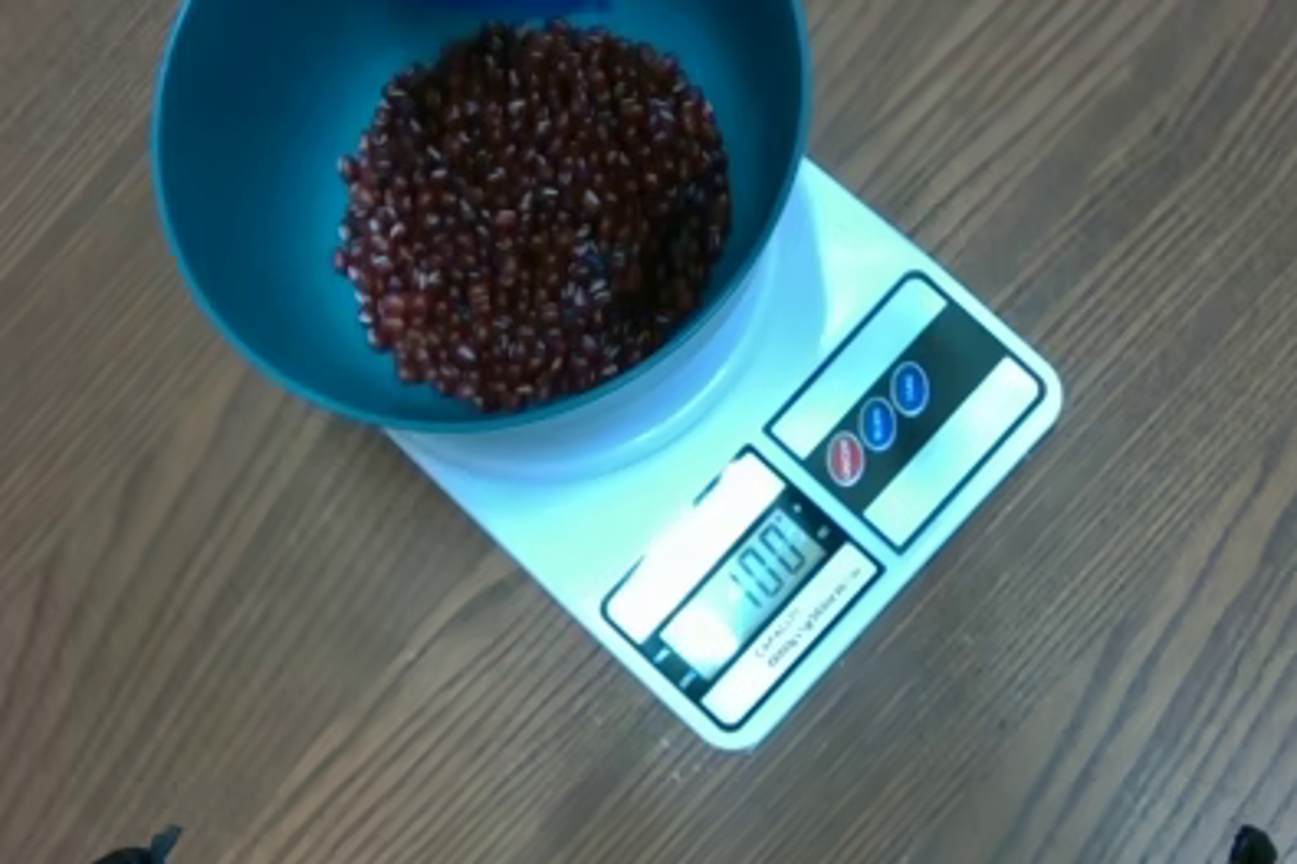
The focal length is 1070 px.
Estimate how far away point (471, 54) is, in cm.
32.2
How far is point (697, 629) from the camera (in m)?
0.32
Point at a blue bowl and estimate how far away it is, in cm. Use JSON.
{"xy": [290, 41], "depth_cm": 30.0}
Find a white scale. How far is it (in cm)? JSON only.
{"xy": [727, 504], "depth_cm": 32.1}
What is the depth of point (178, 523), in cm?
36.5
